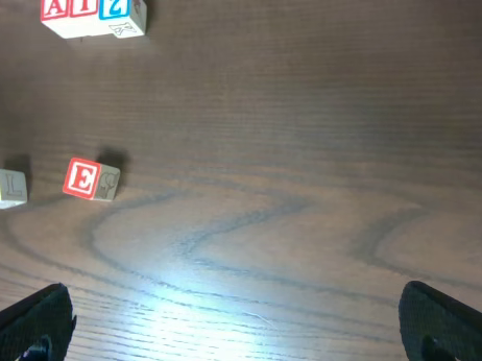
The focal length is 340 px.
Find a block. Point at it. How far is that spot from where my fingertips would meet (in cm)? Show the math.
Where the fingertips would meet: pixel (229, 310), depth ≈ 9.5 cm
Block: pixel (79, 19), depth ≈ 29.1 cm
Forward = object depth - fingertip depth = 29.1 - 9.5 = 19.6 cm
Right of the fingertips ≈ -13.1 cm
Down from the fingertips ≈ -18.0 cm
Straight-line distance = sqrt(forward^2 + right^2 + down^2) = sqrt(19.6^2 + (-13.1)^2 + (-18.0)^2) = 29.7 cm
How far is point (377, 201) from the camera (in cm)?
25.1
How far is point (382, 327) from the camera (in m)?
0.24
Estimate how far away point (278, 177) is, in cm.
27.0
